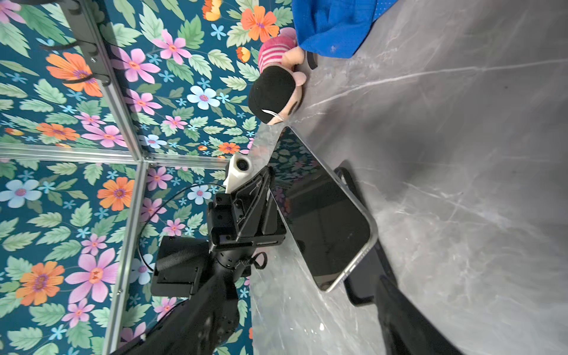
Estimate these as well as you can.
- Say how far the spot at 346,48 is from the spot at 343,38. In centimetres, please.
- Approx. 1.2 centimetres.
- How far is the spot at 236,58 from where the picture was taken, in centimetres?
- Approx. 49.7 centimetres.
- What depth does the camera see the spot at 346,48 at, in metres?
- Approx. 0.250 metres.
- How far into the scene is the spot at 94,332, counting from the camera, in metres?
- Approx. 0.582 metres.
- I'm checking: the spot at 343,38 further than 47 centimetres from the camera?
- No.
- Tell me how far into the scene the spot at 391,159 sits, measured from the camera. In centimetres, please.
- Approx. 20.4 centimetres.
